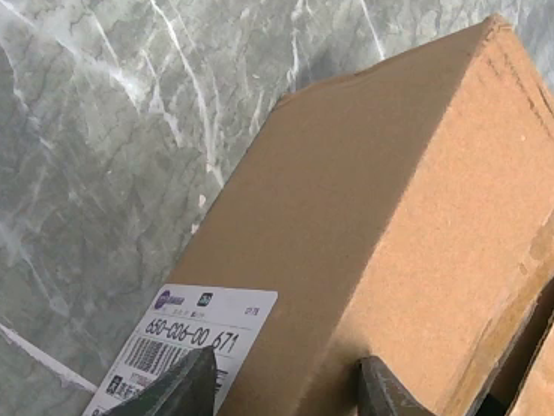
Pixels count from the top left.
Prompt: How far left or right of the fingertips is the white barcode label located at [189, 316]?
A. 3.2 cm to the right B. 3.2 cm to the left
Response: B. 3.2 cm to the left

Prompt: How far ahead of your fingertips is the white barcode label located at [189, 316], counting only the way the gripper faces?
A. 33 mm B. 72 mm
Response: A. 33 mm

